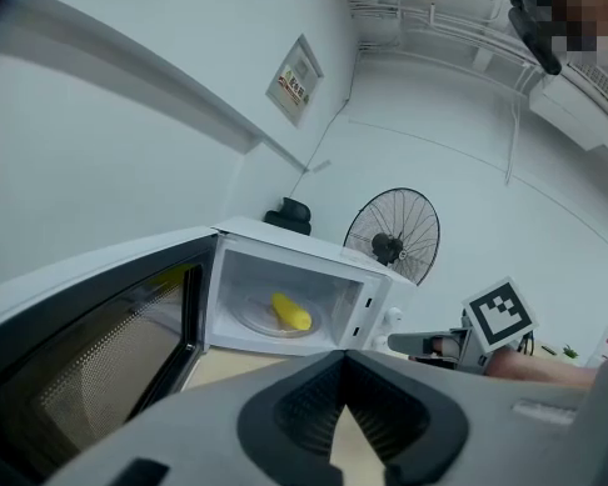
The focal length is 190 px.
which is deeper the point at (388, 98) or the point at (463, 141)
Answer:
The point at (388, 98)
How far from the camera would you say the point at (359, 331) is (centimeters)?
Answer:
40 cm
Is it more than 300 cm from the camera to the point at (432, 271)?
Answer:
No
